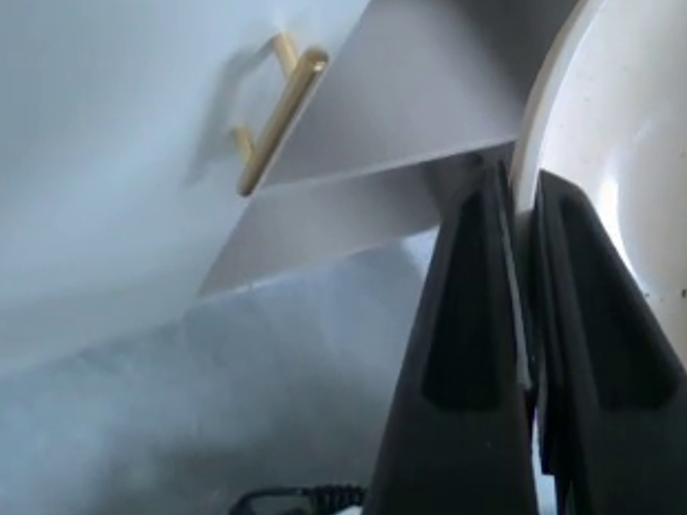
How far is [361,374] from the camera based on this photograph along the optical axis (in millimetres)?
1021

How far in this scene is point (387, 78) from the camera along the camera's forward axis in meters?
0.697

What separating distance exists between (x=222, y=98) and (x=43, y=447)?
0.657 meters

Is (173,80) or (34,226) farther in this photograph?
(34,226)

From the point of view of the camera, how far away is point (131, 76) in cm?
28.9

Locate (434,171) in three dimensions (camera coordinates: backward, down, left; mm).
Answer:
(-990, -120, -127)

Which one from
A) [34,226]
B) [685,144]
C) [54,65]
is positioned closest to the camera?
[685,144]

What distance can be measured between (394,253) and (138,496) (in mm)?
465

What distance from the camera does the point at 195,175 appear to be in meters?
0.442

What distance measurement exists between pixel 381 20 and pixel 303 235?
301 mm

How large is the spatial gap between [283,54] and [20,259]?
0.235m

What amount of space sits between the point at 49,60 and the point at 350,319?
2.629 feet

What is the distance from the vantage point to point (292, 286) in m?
1.025

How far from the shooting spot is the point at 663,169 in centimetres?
15.5

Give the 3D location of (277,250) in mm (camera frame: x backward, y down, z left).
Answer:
(-899, -9, 76)

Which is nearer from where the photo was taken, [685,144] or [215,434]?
[685,144]

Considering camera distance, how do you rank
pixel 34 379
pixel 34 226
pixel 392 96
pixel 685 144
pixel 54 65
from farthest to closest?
pixel 34 379 > pixel 392 96 > pixel 34 226 > pixel 54 65 > pixel 685 144

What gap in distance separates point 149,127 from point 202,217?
194 mm

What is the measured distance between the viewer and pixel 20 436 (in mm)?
865

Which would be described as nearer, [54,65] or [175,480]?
[54,65]

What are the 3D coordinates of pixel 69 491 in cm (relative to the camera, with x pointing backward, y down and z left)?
(-86.4, 25.8, 29.7)

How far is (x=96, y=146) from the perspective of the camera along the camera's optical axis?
0.341m

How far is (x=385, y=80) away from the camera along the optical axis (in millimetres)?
695
